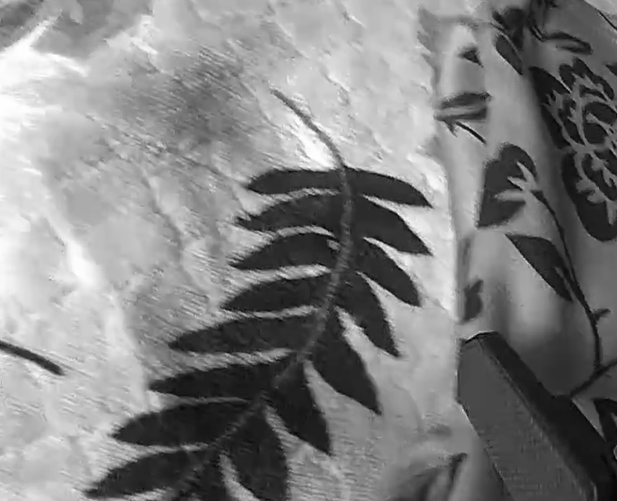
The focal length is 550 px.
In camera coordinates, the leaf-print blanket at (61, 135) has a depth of 0.161 m.
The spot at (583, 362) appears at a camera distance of 0.140 m.
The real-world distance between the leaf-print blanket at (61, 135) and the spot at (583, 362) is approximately 0.172 m.
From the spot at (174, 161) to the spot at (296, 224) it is 0.044 m.
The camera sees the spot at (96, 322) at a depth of 0.147 m.
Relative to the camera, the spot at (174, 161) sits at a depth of 0.171 m.
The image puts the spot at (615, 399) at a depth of 0.137 m.
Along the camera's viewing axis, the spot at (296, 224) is 0.177 m out.
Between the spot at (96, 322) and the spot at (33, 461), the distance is 0.044 m.
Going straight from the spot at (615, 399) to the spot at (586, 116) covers 0.099 m.
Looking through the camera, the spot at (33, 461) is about 0.129 m away.
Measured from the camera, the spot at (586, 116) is 0.178 m away.
